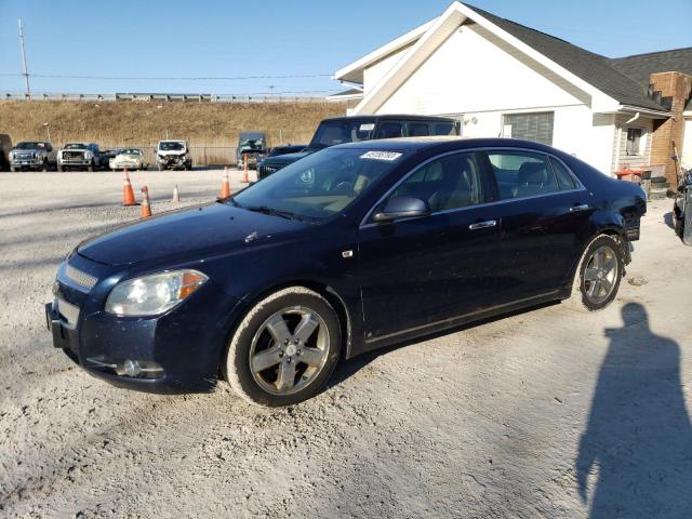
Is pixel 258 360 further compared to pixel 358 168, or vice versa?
pixel 358 168

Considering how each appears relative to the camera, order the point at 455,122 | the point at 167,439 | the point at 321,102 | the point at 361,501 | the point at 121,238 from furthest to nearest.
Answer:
the point at 321,102, the point at 455,122, the point at 121,238, the point at 167,439, the point at 361,501

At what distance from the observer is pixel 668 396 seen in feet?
11.3

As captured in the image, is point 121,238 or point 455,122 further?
point 455,122

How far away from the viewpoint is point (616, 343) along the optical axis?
4344mm

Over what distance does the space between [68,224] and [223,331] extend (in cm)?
809

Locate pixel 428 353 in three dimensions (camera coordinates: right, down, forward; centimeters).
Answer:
(65, 73, 414)

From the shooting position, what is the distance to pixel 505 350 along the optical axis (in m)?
4.18

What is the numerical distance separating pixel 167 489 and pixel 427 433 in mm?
1424

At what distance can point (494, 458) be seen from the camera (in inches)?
110

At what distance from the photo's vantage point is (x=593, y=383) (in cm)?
364

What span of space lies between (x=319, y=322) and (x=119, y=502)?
56.8 inches

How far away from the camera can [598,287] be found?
5.07 meters

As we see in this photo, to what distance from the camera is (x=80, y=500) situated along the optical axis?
2.49 m

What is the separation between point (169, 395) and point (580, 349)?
3108 millimetres

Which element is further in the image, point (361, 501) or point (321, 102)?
point (321, 102)

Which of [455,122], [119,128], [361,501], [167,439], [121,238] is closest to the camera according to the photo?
[361,501]

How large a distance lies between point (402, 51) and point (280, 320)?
18872mm

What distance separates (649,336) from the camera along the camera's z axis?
4484mm

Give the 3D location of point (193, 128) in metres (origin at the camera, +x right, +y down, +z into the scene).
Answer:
(-17.13, -14.71, 59.28)

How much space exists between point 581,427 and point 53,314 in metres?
3.29

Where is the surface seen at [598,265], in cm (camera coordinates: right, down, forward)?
(240, 6, 503)

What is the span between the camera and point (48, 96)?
6525 centimetres
